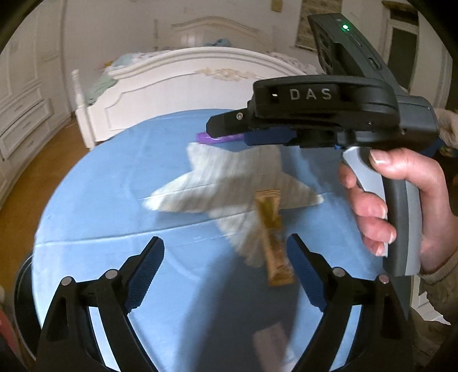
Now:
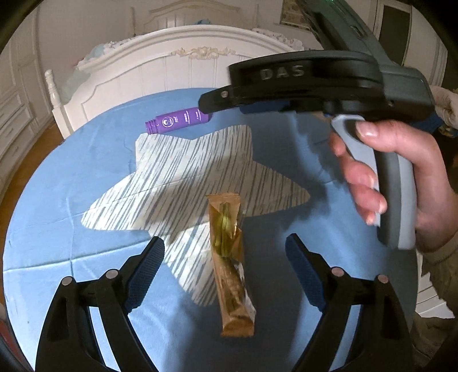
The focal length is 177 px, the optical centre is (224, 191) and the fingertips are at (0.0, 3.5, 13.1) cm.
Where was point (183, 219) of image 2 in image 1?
[236, 207]
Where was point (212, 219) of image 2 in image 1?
[259, 208]
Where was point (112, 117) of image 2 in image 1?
[159, 125]
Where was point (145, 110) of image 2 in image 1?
[189, 123]
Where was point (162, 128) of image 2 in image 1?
[211, 140]
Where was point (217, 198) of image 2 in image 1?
[262, 193]
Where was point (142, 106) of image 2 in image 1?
[185, 119]
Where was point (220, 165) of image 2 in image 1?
[260, 172]
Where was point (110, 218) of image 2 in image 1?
[175, 203]
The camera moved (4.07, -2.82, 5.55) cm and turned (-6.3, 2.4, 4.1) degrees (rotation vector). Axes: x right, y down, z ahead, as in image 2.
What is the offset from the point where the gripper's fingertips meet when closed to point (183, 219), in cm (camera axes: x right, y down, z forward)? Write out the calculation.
Same point in image 1: (236, 207)
Lens distortion: small
Corrected for the turn = (236, 207) rotated by (6.3, -2.4, -4.1) degrees = (229, 187)
Shift in x = 229 − 183 = 46 px
Pixels from centre = 229 − 224 = 5 px
Depth = (focal length × move right − pixels from centre × move ahead) ÷ shift = (177 × 4.07 − 5 × 5.55) ÷ 46 = (720.39 − 27.75) ÷ 46 = 692.64 ÷ 46 = 15.1 cm
Right of the camera ≈ -3.6 cm
Down from the camera ≈ 2.5 cm
Offset = (right, down, depth) − fingertips = (-3.6, 2.5, 15.1) − (0.0, 3.5, 13.1) = (-3.6, -1.0, 2.0) cm
Would the fingertips close on that exact spot? no
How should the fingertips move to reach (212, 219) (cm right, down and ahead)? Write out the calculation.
Same point in image 1: (259, 208)
Lens distortion: small
Corrected for the turn = (259, 208) rotated by (6.3, -2.4, -4.1) degrees = (252, 186)
Shift in x = 252 − 212 = 40 px
Pixels from centre = 252 − 224 = 28 px
Depth = (focal length × move right − pixels from centre × move ahead) ÷ shift = (177 × 4.07 − 28 × 5.55) ÷ 40 = (720.39 − 155.4) ÷ 40 = 564.99 ÷ 40 = 14.1 cm
Right of the camera = (x − centre x) × depth ÷ focal length = (212 − 224) × 14.1 ÷ 177 = -1.0 cm
Down from the camera = (y − centre y) × depth ÷ focal length = (219 − 191) × 14.1 ÷ 177 = 2.2 cm
Offset = (right, down, depth) − fingertips = (-1.0, 2.2, 14.1) − (0.0, 3.5, 13.1) = (-1.0, -1.3, 1.0) cm
Would the fingertips close on that exact spot? maybe
